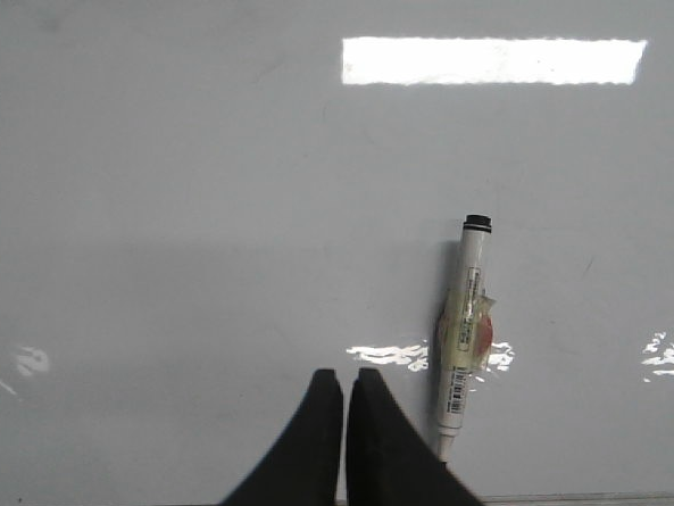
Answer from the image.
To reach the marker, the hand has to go right.
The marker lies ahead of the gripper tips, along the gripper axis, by 16 centimeters.
